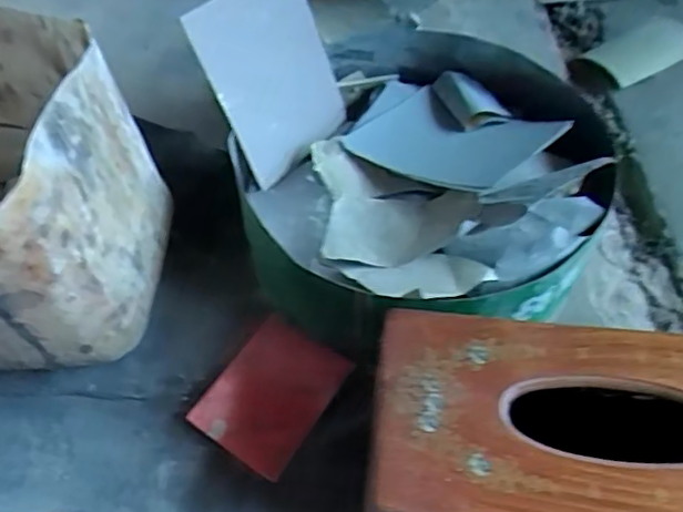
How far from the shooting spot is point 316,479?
1.429 ft

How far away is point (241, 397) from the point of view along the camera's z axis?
0.465 meters

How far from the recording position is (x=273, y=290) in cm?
49.3

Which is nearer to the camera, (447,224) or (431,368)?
(431,368)

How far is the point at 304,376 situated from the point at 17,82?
30.0cm

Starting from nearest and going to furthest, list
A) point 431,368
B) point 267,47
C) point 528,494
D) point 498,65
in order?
1. point 528,494
2. point 431,368
3. point 267,47
4. point 498,65

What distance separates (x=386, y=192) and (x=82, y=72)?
0.731 ft

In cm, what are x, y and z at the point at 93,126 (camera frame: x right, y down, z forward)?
(-15.0, -7.8, 40.1)

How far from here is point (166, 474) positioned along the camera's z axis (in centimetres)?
43.9

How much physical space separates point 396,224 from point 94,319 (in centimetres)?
21.2

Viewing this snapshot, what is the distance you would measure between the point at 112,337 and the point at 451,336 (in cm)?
22.4

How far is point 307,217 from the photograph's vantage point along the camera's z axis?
51.7 cm

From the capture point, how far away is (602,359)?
1.264 ft

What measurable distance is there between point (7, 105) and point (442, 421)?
0.396 metres

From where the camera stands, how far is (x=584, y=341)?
39.1 centimetres

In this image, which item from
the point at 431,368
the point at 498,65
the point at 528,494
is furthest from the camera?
the point at 498,65

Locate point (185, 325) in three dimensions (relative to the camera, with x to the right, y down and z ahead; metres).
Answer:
(-0.119, 0.053, 0.506)

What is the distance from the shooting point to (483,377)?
1.235ft

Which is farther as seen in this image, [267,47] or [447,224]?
[267,47]

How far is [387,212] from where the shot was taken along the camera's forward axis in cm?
48.4

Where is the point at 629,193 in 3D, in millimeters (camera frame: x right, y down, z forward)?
(259, -56, 596)

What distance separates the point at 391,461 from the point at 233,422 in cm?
14.8
